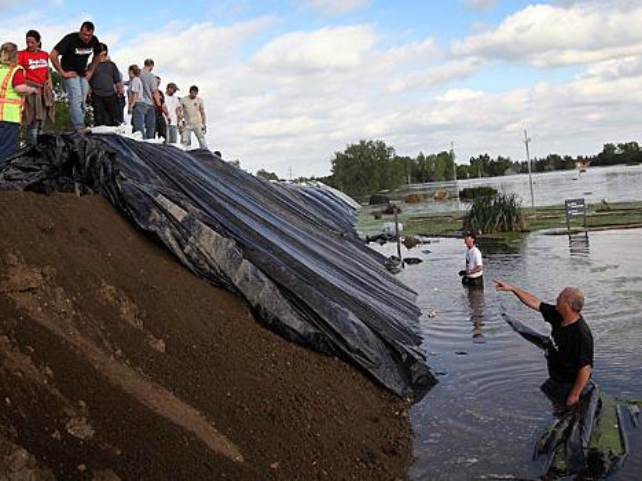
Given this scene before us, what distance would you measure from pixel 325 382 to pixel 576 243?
17731 millimetres

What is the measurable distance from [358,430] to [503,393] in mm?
2485

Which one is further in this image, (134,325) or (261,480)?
(134,325)

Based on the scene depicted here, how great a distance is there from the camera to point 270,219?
9802mm

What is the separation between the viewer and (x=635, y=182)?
77.5 m

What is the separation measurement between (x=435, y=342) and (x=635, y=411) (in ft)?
11.6

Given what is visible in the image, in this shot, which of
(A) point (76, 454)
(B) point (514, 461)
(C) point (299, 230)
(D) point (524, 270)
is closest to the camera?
(A) point (76, 454)

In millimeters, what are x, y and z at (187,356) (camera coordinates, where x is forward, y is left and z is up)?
(5598, 1002, -873)

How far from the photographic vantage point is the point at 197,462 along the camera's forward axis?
448cm

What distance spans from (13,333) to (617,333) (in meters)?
8.25

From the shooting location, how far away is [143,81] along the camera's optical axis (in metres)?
12.6

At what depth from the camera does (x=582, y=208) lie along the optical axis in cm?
2668

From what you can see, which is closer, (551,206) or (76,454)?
(76,454)

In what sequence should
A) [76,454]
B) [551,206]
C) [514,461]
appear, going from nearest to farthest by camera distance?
[76,454]
[514,461]
[551,206]

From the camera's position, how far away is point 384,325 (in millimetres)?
8362

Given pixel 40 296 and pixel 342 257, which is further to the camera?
pixel 342 257

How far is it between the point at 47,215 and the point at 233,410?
233cm

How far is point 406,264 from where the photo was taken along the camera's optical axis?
64.4 feet

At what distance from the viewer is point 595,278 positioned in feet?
49.8

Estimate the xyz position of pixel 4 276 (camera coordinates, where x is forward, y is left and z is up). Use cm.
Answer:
(493, 210, -24)

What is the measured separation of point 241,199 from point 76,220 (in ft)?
12.0

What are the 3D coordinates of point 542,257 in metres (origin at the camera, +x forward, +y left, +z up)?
(19.51, -5.79, -0.45)

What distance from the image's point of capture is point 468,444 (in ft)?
21.0
